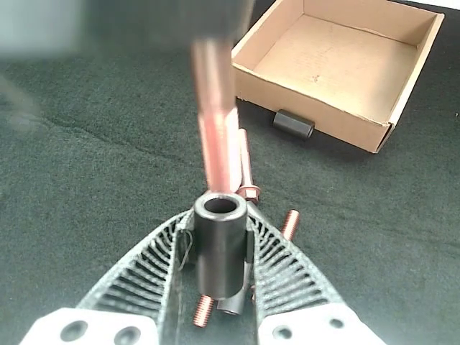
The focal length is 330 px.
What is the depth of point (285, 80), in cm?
33.5
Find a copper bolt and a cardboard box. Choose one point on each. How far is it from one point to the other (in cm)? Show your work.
Copper bolt: pixel (205, 303), depth ≈ 23.0 cm
Cardboard box: pixel (336, 62), depth ≈ 34.0 cm
Offset in the image plane ≈ 24.1 cm
Depth offset = 34.0 - 23.0 = 11.0 cm
Straight-line distance = √(offset in the image plane² + depth offset²) = √(24.1² + 11.0²) = 26.5 cm
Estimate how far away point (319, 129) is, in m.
0.299
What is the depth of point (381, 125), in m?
0.252
